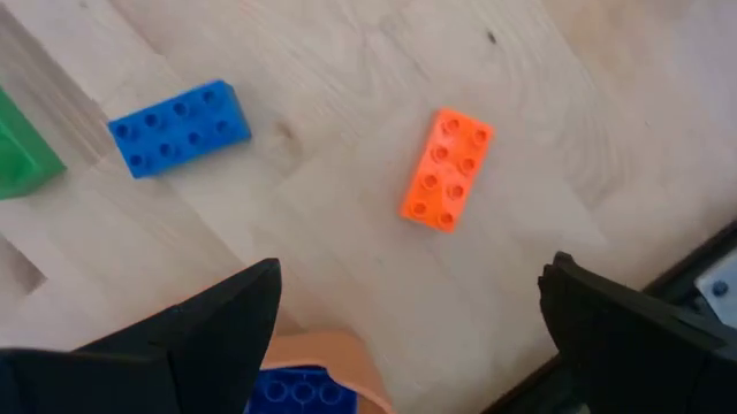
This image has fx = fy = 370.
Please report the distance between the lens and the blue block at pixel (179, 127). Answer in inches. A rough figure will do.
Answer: 7 inches.
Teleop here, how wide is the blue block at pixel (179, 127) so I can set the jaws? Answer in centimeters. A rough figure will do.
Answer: 3 centimeters.
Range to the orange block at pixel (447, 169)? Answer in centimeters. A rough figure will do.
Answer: 20 centimeters.
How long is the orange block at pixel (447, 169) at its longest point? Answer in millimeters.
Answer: 63 millimeters.
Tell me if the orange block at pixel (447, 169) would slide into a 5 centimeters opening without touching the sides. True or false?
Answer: True.
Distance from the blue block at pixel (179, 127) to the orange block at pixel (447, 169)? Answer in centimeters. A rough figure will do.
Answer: 14 centimeters.
